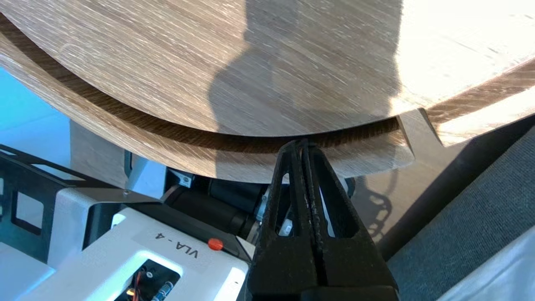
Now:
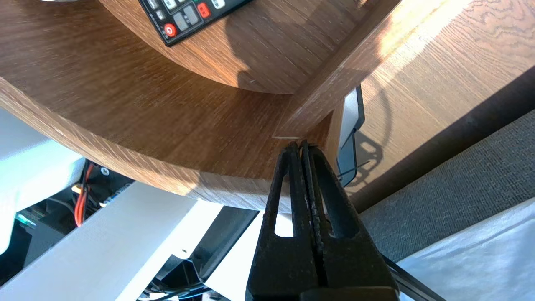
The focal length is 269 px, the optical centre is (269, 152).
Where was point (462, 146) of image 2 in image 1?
[462, 186]
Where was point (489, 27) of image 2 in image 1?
hidden
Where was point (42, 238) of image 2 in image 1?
out of view
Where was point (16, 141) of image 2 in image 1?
[96, 275]
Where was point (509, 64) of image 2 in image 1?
hidden
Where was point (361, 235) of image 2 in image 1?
on the gripper
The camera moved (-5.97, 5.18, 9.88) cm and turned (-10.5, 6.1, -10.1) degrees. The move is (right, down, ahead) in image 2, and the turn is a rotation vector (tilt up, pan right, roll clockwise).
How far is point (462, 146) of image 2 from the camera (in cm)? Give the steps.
Match in image 1: (462, 186)
Lens distortion: small
Corrected for the turn = (462, 186) rotated by (10.5, -6.1, 10.1) degrees = (415, 164)
Shift in x = 415 − 462 = -47 px
Pixels from centre = 415 − 269 = 146 px
Depth = (focal length × move right − pixels from centre × move ahead) / shift = (269 × (-5.97) − 146 × 9.88) / (-47) = (-1605.93 − 1442.48) / (-47) = -3048.41 / (-47) = 64.9 cm
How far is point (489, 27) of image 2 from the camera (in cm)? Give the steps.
Match in image 1: hidden, so can't triangulate
Estimated depth ≈ 49.8 cm
